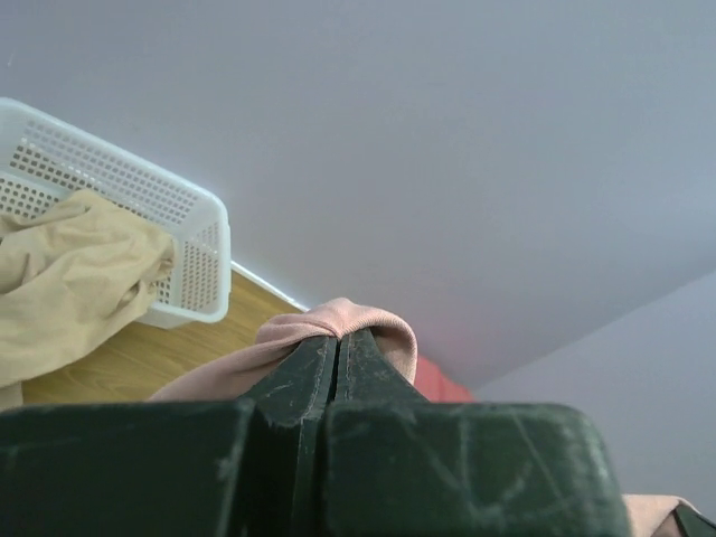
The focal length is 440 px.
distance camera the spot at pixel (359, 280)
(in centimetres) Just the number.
90.3
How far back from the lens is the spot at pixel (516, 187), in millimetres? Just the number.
745
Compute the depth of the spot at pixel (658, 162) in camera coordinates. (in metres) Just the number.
0.712
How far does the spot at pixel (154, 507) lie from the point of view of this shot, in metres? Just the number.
0.030
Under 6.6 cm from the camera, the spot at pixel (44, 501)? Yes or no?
yes
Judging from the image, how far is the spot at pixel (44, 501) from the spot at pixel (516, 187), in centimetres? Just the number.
78.7
